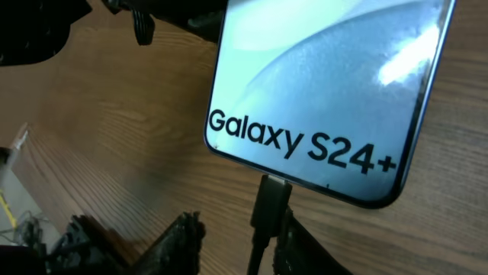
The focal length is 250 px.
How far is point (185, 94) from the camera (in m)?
0.391
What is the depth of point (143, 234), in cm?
35.6
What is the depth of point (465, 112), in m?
0.209
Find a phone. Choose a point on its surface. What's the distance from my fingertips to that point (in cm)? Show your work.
Where the fingertips would meet: at (241, 227), depth ≈ 9.5 cm
Phone: at (328, 62), depth ≈ 7.8 cm
Forward = object depth − fingertip depth = 7.8 − 9.5 = -1.7 cm
Right of the fingertips ≈ 2.7 cm
Down from the fingertips ≈ -5.8 cm
Distance = √(forward² + right² + down²) = √((-1.7)² + 2.7² + (-5.8)²) = 6.6 cm
